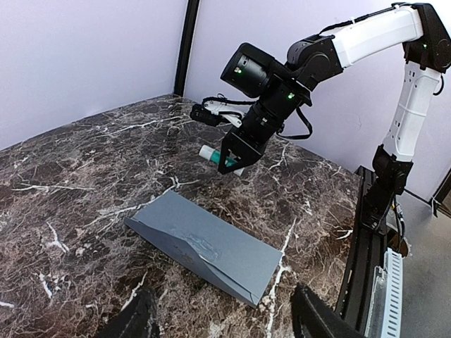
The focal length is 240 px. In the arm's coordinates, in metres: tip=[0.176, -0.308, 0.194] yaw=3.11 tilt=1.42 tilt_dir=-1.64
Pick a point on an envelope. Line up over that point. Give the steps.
Envelope: pixel (234, 260)
Where the gripper would land: below the picture
Gap right in the picture ≈ 0.052 m
Gap up in the picture ≈ 0.152 m
Picture right, in the arm's axes = (cos(yaw), sin(yaw)) = (cos(3.11), sin(3.11)) = (-1.000, 0.032)
Picture up, in the arm's axes = (-sin(yaw), cos(yaw)) = (-0.032, -1.000)
Move = gap right × picture right + gap up × picture up = 0.052 × (-1.000, 0.032) + 0.152 × (-0.032, -1.000) = (-0.057, -0.150) m
Goal = tip + move = (0.176, -0.308) + (-0.057, -0.150) = (0.119, -0.458) m
Length of the move = √((-0.057)² + (-0.150)²) = 0.160 m
Lined up before moving (within 0.02 m)? 0.160 ≥ 0.02, so no
